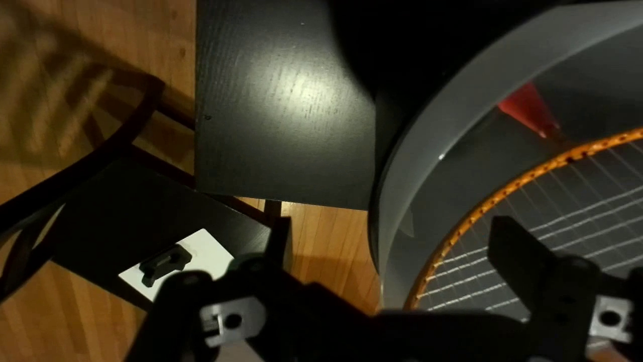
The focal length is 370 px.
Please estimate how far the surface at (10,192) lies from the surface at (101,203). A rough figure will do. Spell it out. Seventy-nine centimetres.
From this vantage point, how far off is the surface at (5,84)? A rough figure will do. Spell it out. One hundred fifteen centimetres.
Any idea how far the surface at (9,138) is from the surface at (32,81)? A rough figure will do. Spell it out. Twenty-five centimetres.
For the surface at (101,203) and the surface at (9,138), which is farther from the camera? The surface at (9,138).
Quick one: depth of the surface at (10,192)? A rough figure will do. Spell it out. One hundred thirty-seven centimetres.
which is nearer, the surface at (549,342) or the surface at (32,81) The surface at (549,342).
